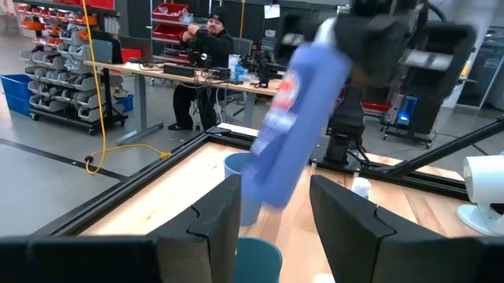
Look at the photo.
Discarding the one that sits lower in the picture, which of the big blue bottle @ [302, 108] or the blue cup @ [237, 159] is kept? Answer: the big blue bottle
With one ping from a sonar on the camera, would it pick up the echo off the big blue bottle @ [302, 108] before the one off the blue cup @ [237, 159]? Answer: yes
